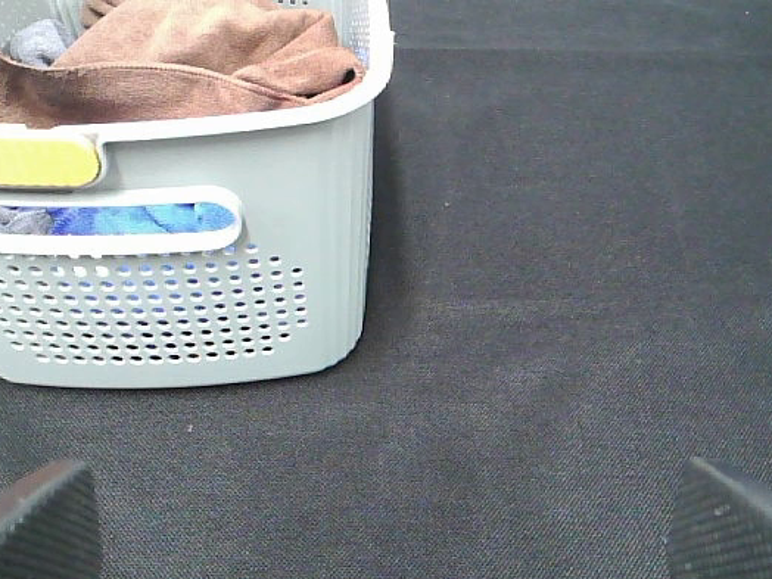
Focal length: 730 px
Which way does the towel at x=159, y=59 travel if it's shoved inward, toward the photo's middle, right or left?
Right

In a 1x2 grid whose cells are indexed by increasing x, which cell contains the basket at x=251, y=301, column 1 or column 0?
Column 0

